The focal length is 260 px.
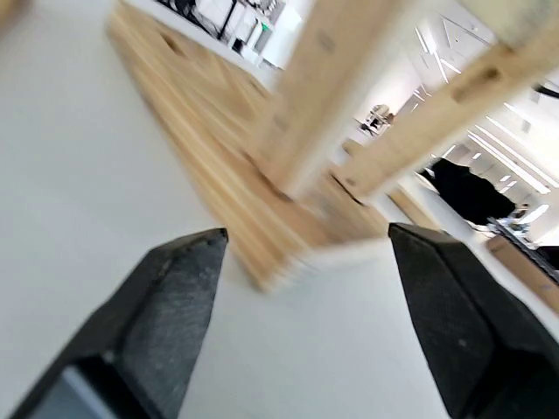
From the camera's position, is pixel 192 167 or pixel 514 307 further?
pixel 192 167

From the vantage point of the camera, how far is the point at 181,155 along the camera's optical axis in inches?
6.84

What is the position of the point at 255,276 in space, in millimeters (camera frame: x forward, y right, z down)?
(131, -12, 34)

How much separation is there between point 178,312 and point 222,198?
92 millimetres

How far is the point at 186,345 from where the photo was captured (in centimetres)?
6.8

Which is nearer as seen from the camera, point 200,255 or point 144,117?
point 200,255

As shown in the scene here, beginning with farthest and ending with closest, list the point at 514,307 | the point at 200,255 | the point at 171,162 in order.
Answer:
1. the point at 171,162
2. the point at 200,255
3. the point at 514,307

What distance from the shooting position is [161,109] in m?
0.19

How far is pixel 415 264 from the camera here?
7.7 centimetres

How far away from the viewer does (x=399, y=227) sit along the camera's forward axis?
0.09 m

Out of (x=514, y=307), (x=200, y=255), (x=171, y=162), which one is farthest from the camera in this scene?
(x=171, y=162)

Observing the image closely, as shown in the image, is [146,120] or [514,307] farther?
[146,120]

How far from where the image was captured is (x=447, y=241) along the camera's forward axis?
6.9 cm

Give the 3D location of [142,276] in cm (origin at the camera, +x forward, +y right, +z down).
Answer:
(6.1, -3.1, 1.5)

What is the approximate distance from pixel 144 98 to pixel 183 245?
0.564 feet

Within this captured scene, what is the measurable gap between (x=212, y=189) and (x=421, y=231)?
114mm

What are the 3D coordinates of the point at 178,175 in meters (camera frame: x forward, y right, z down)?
(0.160, -0.060, -0.020)

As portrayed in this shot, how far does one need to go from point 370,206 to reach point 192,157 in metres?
0.21

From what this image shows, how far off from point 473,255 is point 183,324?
0.07m

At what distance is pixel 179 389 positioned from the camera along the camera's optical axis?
6.4cm

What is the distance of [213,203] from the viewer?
0.16 meters

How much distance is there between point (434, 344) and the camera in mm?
66

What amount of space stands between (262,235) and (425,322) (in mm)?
82
